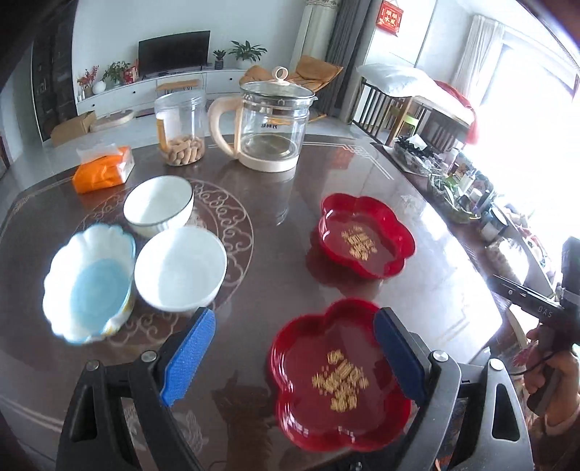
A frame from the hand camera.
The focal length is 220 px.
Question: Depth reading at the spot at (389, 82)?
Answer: The spot at (389, 82) sits about 121.4 cm away.

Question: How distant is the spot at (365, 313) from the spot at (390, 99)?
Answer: It's about 211.8 cm.

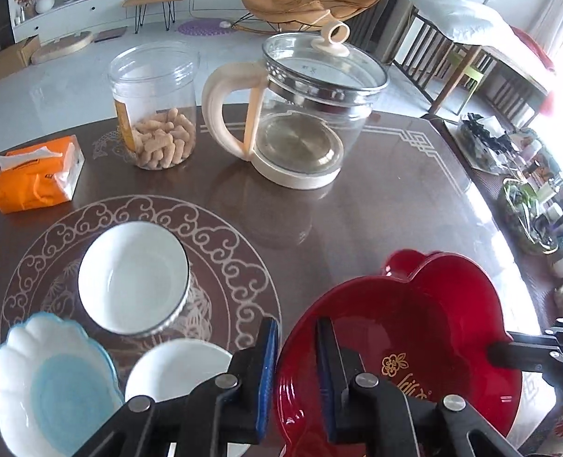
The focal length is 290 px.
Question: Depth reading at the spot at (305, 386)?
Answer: The spot at (305, 386) sits about 14.1 cm away.

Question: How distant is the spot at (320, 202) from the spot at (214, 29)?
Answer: It's about 217.3 cm.

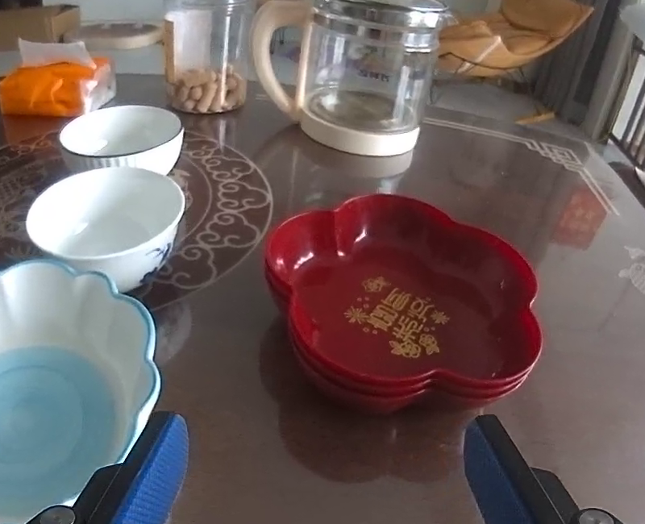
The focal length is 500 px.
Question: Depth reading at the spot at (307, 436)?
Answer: The spot at (307, 436) sits about 26.5 cm away.

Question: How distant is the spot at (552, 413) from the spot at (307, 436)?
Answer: It's about 16.5 cm.

